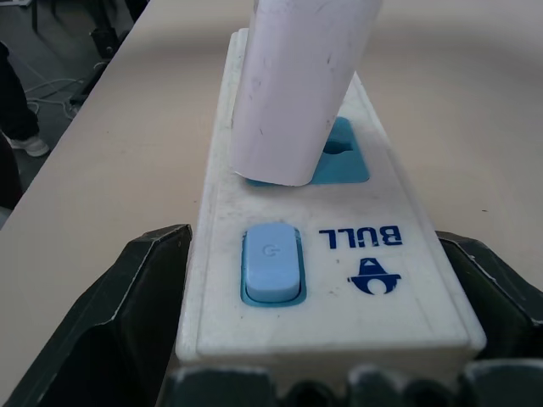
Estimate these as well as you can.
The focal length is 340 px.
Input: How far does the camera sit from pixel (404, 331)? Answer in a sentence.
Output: In this image, the depth of pixel (404, 331) is roughly 6.1 cm.
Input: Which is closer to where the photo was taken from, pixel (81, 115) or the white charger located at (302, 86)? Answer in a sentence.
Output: Pixel (81, 115) and the white charger located at (302, 86) differ in depth, and the closer of them is the white charger located at (302, 86).
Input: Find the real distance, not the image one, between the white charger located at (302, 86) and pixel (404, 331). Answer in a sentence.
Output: Taking depth into account, the white charger located at (302, 86) and pixel (404, 331) are 5.1 cm apart.
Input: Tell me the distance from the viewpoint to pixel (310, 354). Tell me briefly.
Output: The z-distance from the camera to pixel (310, 354) is 5.9 cm.
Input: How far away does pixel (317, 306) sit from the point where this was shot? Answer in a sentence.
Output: From where the picture was taken, pixel (317, 306) is about 6.5 cm away.
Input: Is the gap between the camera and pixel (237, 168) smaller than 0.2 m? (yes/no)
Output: Yes.
